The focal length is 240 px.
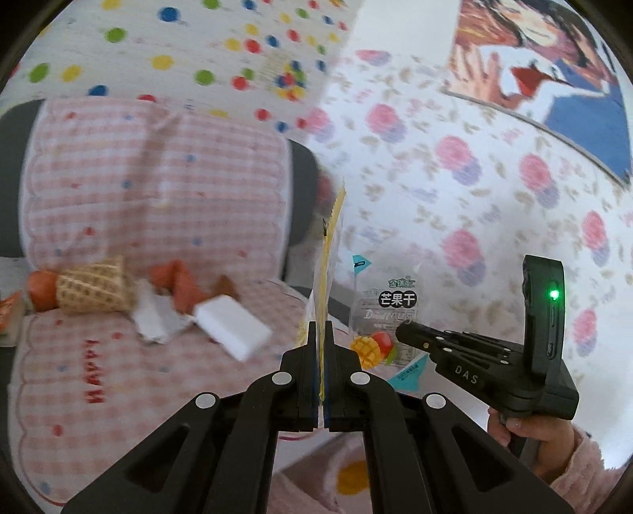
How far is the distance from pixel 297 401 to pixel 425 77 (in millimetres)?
875

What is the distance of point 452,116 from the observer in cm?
52.8

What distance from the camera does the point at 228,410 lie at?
0.219 feet

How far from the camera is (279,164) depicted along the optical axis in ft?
1.701

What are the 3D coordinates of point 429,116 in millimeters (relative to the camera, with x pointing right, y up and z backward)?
(333, 456, -569)

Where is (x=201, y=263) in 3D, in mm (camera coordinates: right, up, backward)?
(-237, 12, -460)

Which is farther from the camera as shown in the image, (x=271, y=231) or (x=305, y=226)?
(x=305, y=226)

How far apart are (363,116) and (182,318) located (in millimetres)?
774

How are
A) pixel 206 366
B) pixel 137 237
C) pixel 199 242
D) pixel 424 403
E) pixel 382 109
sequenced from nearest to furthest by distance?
pixel 424 403 < pixel 206 366 < pixel 137 237 < pixel 199 242 < pixel 382 109

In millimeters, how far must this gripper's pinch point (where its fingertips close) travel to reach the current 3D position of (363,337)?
133

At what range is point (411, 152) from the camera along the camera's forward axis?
62.5 cm

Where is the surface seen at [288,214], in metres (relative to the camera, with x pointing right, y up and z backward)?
(-0.069, 0.129, -0.560)

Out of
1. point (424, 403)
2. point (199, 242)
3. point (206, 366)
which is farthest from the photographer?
point (199, 242)

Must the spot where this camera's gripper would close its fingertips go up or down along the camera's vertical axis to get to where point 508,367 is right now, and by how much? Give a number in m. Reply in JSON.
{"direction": "down", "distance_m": 0.032}

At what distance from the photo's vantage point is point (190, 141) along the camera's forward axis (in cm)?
36.2

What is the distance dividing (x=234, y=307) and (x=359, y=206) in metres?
0.532

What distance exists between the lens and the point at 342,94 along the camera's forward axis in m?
0.711

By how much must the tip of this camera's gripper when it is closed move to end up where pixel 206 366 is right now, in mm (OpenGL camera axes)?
(-140, -88, -137)

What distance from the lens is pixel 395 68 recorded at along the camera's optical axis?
58.2cm

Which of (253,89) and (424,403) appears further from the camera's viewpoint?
(253,89)

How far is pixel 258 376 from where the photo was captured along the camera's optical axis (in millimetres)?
292

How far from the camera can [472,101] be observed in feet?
1.571

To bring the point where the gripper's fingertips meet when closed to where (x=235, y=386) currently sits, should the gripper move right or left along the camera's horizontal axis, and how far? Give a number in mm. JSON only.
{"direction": "left", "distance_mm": 100}

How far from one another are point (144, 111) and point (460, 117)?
2.532ft

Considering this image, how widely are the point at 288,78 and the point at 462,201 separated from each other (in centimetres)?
63.4

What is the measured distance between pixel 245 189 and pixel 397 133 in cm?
49.6

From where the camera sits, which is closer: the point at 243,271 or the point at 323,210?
the point at 243,271
